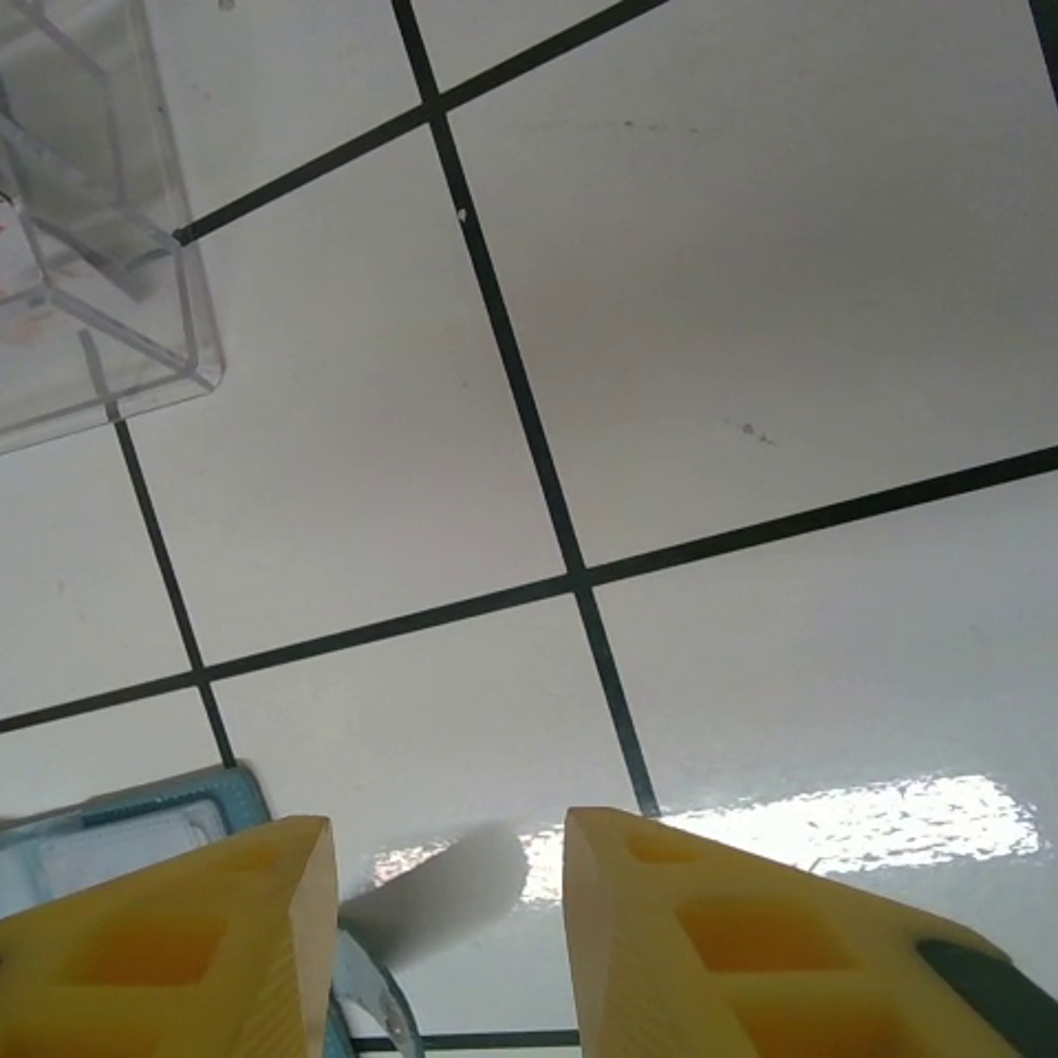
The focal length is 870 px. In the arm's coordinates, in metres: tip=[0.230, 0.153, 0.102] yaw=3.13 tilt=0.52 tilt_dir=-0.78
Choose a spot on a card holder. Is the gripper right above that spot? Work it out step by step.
Card holder: pixel (56, 254)
Spot straight below the gripper: (618, 656)
Error right in the picture ≈ -0.119 m
Error up in the picture ≈ 0.088 m
Picture right, in the arm's axes = (cos(yaw), sin(yaw)) = (cos(3.13), sin(3.13)) = (-1.000, 0.012)
Picture up, in the arm's axes = (-sin(yaw), cos(yaw)) = (-0.012, -1.000)
Move = error right * picture right + error up * picture up = -0.119 * (-1.000, 0.012) + 0.088 * (-0.012, -1.000) = (0.118, -0.089) m
New position = tip + move = (0.230, 0.153) + (0.118, -0.089) = (0.348, 0.064) m
Length of the move = sqrt(0.118^2 + (-0.089)^2) = 0.148 m
Lined up (within 0.02 m)? 0.148 >= 0.02, so no
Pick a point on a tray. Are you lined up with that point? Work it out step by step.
Tray: pixel (124, 375)
Spot straight below the gripper: (618, 656)
Error right in the picture ≈ -0.119 m
Error up in the picture ≈ 0.063 m
Picture right, in the arm's axes = (cos(yaw), sin(yaw)) = (cos(3.13), sin(3.13)) = (-1.000, 0.012)
Picture up, in the arm's axes = (-sin(yaw), cos(yaw)) = (-0.012, -1.000)
Move = error right * picture right + error up * picture up = -0.119 * (-1.000, 0.012) + 0.063 * (-0.012, -1.000) = (0.118, -0.064) m
New position = tip + move = (0.230, 0.153) + (0.118, -0.064) = (0.348, 0.089) m
Length of the move = sqrt(0.118^2 + (-0.064)^2) = 0.134 m
Lined up (within 0.02 m)? 0.134 >= 0.02, so no
